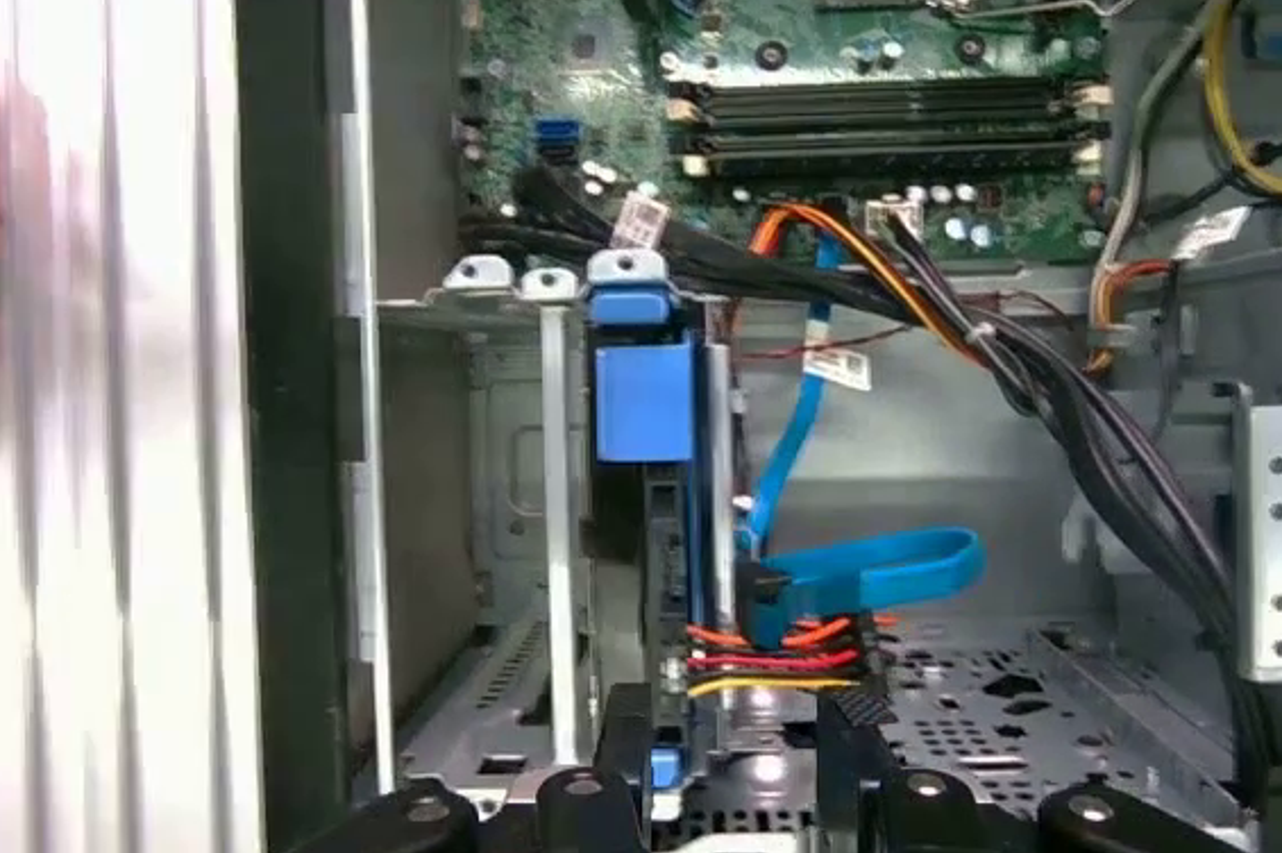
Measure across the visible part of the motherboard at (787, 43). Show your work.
Real size ≈ 24.6 cm
Edge pixels: (466, 43), (1103, 43)
Size in the image = 1103 − 466 = 637 px
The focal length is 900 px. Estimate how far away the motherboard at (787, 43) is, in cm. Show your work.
Depth = focal length × real size / size in the image = 900 × 24.6 / 637 = 34.8 cm
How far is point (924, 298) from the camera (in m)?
0.292
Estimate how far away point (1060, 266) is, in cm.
35.3
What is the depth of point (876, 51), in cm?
34.2
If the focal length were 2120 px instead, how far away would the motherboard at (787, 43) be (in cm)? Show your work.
Depth = focal length × real size / size in the image = 2120 × 24.6 / 637 = 81.9 cm
